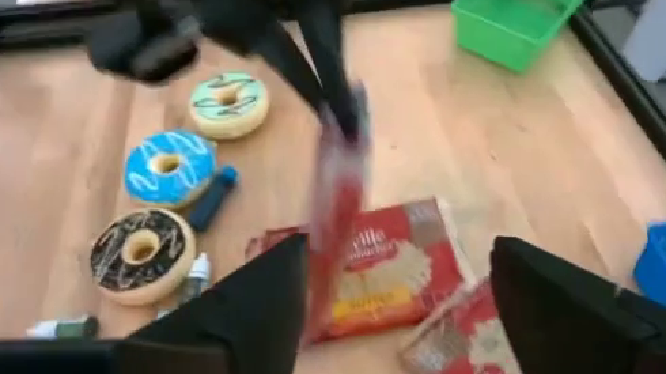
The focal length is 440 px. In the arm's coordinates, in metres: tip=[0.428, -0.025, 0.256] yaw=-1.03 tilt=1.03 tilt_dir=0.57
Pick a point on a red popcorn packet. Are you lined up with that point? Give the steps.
Red popcorn packet: pixel (405, 269)
Going straight down, the gripper lands: below the image
Gap right in the image ≈ 0.021 m
Gap up in the image ≈ 0.107 m
Image right, in the arm's axes = (cos(yaw), sin(yaw)) = (cos(-1.03), sin(-1.03)) = (0.515, -0.857)
Image up, in the arm's axes = (-sin(yaw), cos(yaw)) = (0.857, 0.515)
Move = gap right · image right + gap up · image up = 0.021 · (0.515, -0.857) + 0.107 · (0.857, 0.515) = (0.103, 0.037) m
Target = tip + move = (0.428, -0.025) + (0.103, 0.037) = (0.531, 0.012) m
Length of the move = √(0.103² + 0.037²) = 0.109 m
Lined up (within 0.02 m)? 0.109 ≥ 0.02, so no
